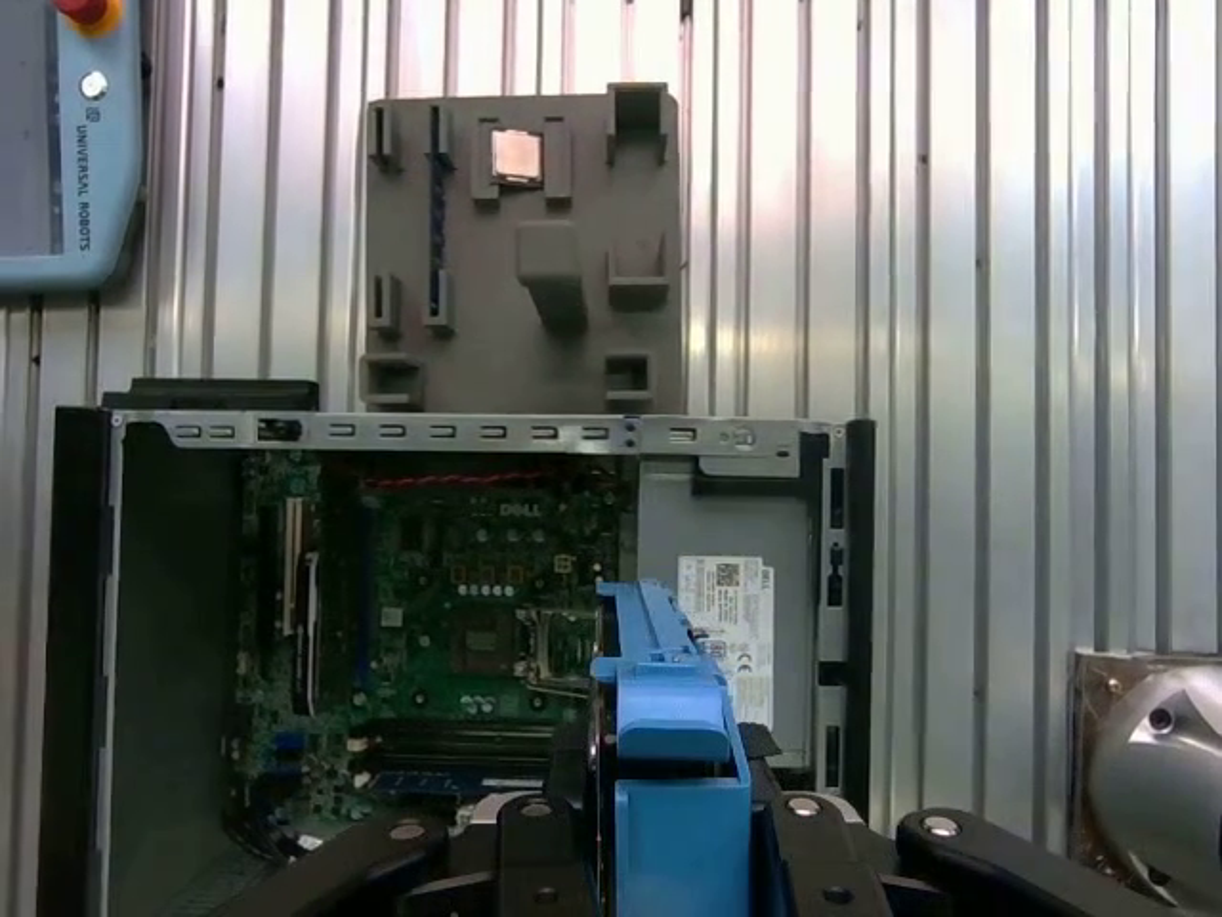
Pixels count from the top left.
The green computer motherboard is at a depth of 480 mm.
